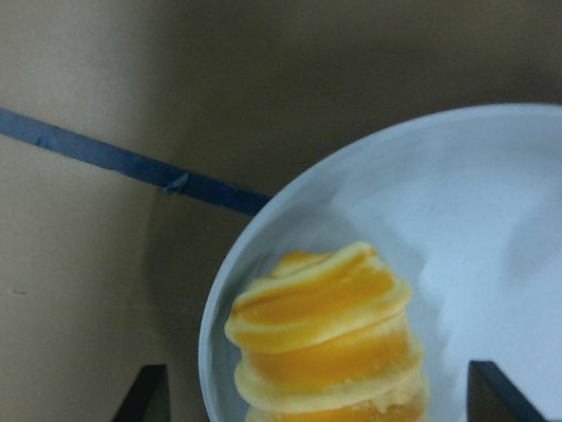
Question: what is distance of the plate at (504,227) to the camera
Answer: 7.0 in

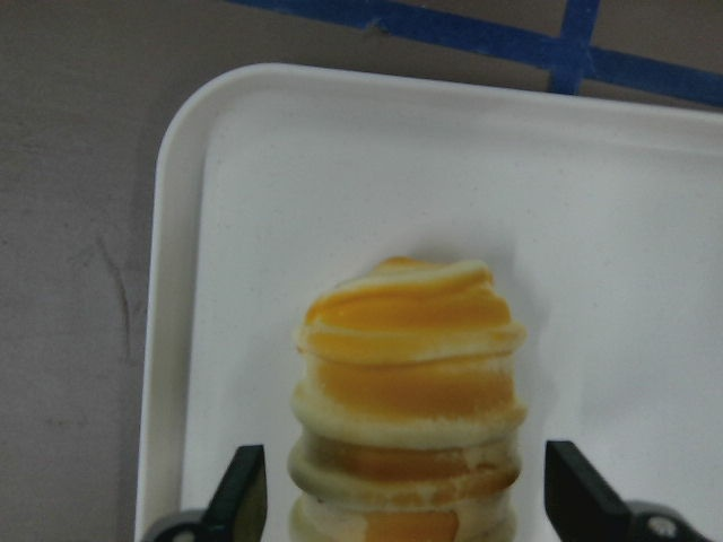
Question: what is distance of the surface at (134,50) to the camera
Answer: 6.3 in

